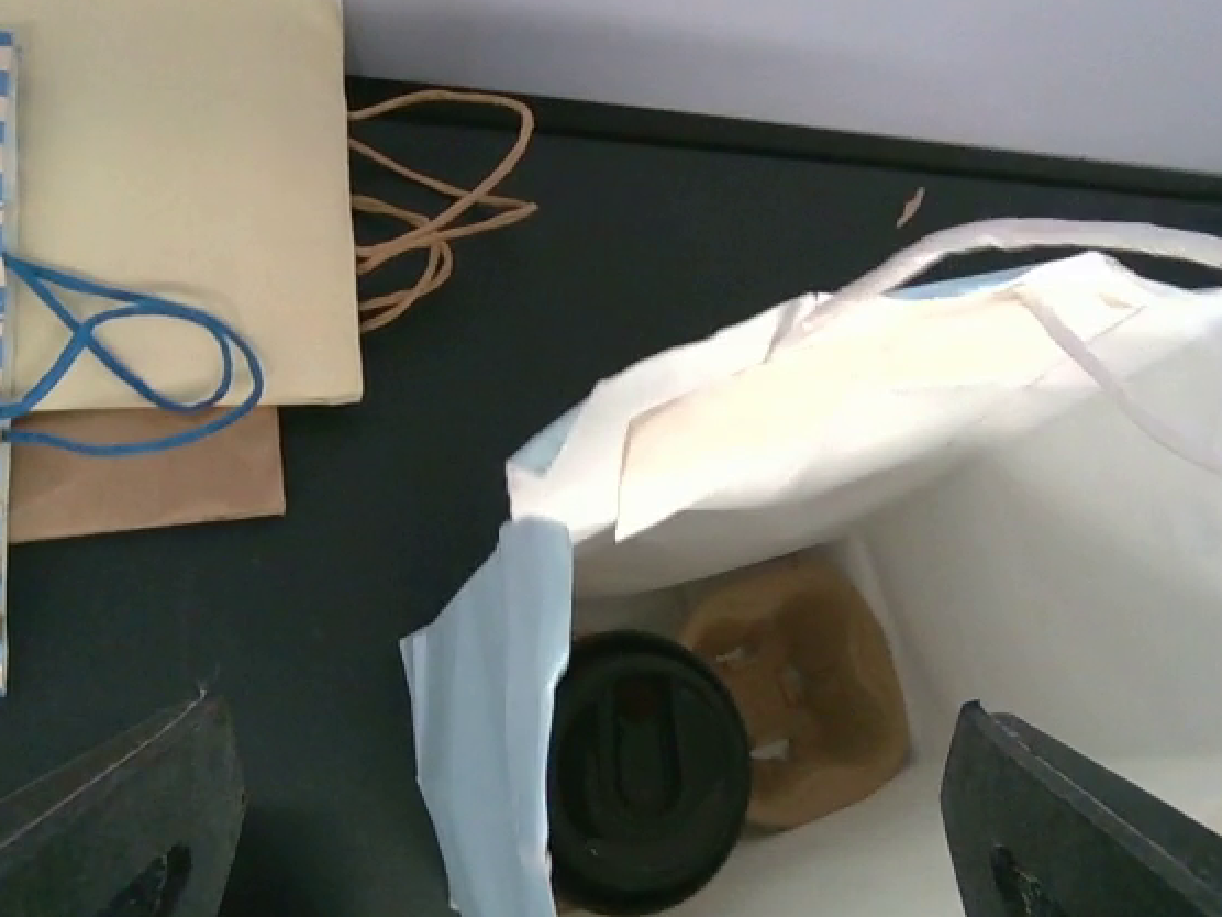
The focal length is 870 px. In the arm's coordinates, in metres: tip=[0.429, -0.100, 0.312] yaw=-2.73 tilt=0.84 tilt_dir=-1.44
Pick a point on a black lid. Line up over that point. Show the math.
Black lid: pixel (647, 757)
Spot straight below the gripper: (382, 764)
Error right in the image ≈ 0.075 m
Error up in the image ≈ 0.003 m
Image right, in the arm's axes = (cos(yaw), sin(yaw)) = (cos(-2.73), sin(-2.73)) = (-0.916, -0.400)
Image up, in the arm's axes = (-sin(yaw), cos(yaw)) = (0.400, -0.916)
Move = error right * image right + error up * image up = 0.075 * (-0.916, -0.400) + 0.003 * (0.400, -0.916) = (-0.067, -0.033) m
Target = tip + move = (0.429, -0.100) + (-0.067, -0.033) = (0.362, -0.133) m
Length of the move = sqrt((-0.067)^2 + (-0.033)^2) = 0.075 m
Lined up already (within 0.02 m)? 0.075 >= 0.02, so no
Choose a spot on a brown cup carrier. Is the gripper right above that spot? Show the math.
Brown cup carrier: pixel (790, 636)
Spot straight below the gripper: (382, 764)
Error right in the image ≈ 0.183 m
Error up in the image ≈ 0.061 m
Image right, in the arm's axes = (cos(yaw), sin(yaw)) = (cos(-2.73), sin(-2.73)) = (-0.916, -0.400)
Image up, in the arm's axes = (-sin(yaw), cos(yaw)) = (0.400, -0.916)
Move = error right * image right + error up * image up = 0.183 * (-0.916, -0.400) + 0.061 * (0.400, -0.916) = (-0.143, -0.129) m
Target = tip + move = (0.429, -0.100) + (-0.143, -0.129) = (0.286, -0.229) m
Length of the move = sqrt((-0.143)^2 + (-0.129)^2) = 0.193 m
Lined up (within 0.02 m)? 0.193 >= 0.02, so no
